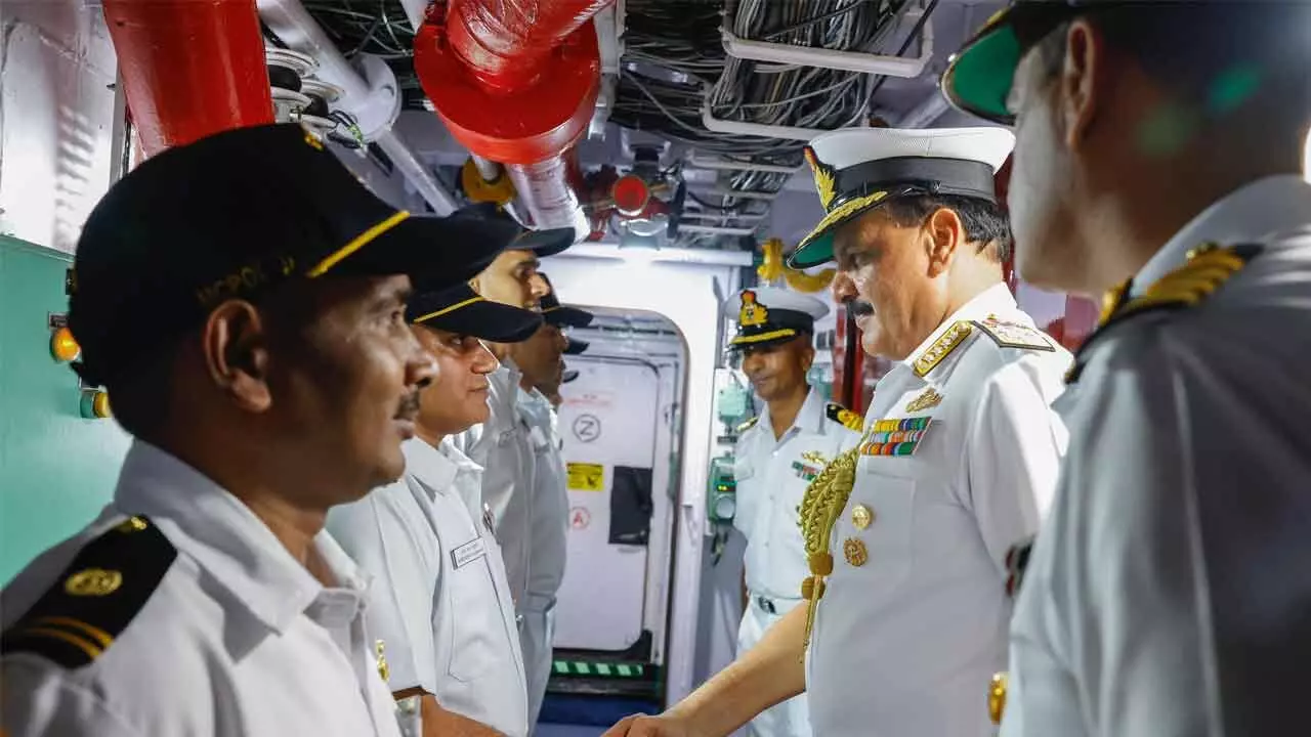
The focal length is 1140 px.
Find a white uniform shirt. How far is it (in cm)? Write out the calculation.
Position in the image: (505, 471)
Opposite edges: (502, 360), (518, 602)
Size in pixels = √((518 − 502)² + (602 − 360)²) = 243 px
Actual size ≈ 41.8 cm
Depth = focal length × actual size ÷ size in pixels = 1140 × 41.8 ÷ 243 = 196.1 cm
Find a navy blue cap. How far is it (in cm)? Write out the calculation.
Position in the image: (242, 237)
Opposite edges: (73, 269), (516, 229)
Size in pixels = √((516 − 73)² + (269 − 229)²) = 445 px
Actual size ≈ 24.0 cm
Depth = focal length × actual size ÷ size in pixels = 1140 × 24.0 ÷ 445 = 61.5 cm
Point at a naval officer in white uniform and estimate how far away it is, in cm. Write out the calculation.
Position in the image: (546, 486)
Opposite edges: (534, 723), (546, 278)
Size in pixels = √((546 − 534)² + (723 − 278)²) = 445 px
Actual size ≈ 87.5 cm
Depth = focal length × actual size ÷ size in pixels = 1140 × 87.5 ÷ 445 = 224.2 cm
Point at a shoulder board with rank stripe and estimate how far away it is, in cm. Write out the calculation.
Position in the image: (1169, 290)
Opposite edges: (1066, 374), (1260, 246)
Size in pixels = √((1260 − 1066)² + (374 − 246)²) = 232 px
Actual size ≈ 10.9 cm
Depth = focal length × actual size ÷ size in pixels = 1140 × 10.9 ÷ 232 = 53.6 cm
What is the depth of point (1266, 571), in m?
0.505
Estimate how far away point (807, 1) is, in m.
1.195
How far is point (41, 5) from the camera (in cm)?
92.3
